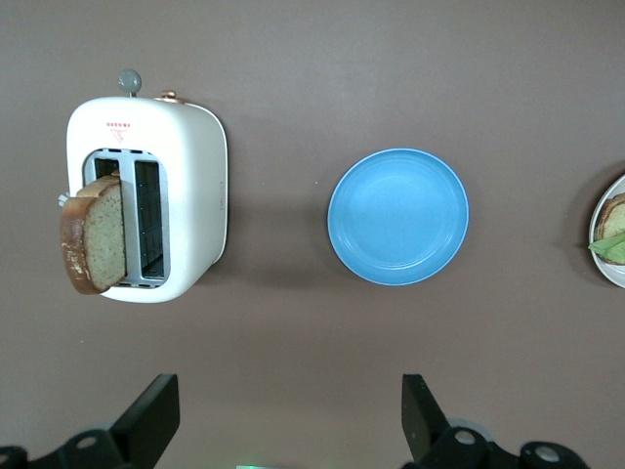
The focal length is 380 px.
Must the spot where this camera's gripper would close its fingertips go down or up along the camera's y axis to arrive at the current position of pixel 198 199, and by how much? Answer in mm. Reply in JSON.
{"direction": "up", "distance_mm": 105}

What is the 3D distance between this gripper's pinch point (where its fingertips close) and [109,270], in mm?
300

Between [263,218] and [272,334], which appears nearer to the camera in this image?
[263,218]

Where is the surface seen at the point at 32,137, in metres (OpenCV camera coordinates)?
(-0.406, -0.146, 0.538)

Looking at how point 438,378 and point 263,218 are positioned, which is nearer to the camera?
point 263,218

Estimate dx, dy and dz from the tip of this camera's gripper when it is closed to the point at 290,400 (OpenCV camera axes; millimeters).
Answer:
(-33, 213, 481)

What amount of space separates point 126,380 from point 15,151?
1.306ft

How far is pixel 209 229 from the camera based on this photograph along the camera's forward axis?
0.470 m

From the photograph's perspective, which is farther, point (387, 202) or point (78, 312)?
point (78, 312)

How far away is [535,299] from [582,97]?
298mm

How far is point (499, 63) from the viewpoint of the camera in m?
0.499

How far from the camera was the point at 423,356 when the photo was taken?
0.617 metres

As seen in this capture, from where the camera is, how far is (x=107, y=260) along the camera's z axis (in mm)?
379

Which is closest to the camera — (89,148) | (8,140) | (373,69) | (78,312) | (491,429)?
(89,148)

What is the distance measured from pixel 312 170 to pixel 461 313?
32.2 cm

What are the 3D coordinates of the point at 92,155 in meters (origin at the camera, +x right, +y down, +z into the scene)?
(-0.229, -0.085, 0.385)

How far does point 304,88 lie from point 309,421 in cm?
54.2

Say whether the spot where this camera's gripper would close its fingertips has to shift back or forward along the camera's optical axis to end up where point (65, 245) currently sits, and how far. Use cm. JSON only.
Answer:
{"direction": "forward", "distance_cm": 16.7}

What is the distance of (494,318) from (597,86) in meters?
0.356

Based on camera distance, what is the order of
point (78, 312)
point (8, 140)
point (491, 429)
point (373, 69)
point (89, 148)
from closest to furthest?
point (89, 148), point (373, 69), point (8, 140), point (78, 312), point (491, 429)

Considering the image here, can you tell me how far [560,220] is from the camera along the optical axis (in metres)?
0.553

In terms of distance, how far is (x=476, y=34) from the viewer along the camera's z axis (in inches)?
19.32

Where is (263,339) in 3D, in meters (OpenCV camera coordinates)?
(-0.086, 0.164, 0.616)

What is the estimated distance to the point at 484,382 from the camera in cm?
62.8

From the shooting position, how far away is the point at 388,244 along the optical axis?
0.562m

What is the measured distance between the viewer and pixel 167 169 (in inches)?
15.12

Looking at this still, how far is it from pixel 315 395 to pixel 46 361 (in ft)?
1.514
